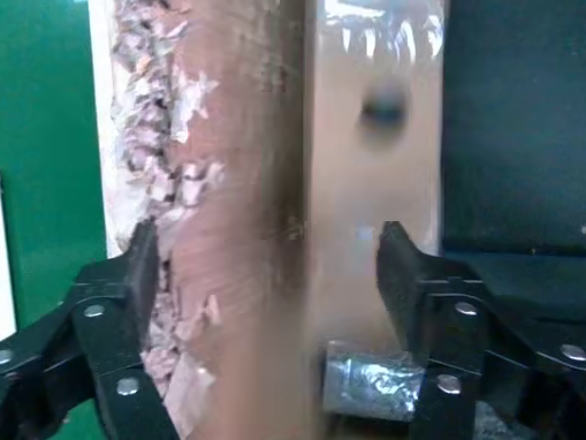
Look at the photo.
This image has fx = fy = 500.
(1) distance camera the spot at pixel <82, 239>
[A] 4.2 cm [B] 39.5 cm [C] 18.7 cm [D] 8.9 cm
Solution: [B]
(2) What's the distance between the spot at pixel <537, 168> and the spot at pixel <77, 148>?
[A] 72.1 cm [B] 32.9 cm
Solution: [B]
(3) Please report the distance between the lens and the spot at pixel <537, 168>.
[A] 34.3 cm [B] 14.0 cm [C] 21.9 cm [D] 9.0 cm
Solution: [A]
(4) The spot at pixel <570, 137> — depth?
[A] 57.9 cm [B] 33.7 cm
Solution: [B]
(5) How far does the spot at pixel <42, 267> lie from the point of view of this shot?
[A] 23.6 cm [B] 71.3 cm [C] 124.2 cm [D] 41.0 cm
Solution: [D]
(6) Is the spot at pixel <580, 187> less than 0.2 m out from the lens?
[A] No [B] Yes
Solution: [A]
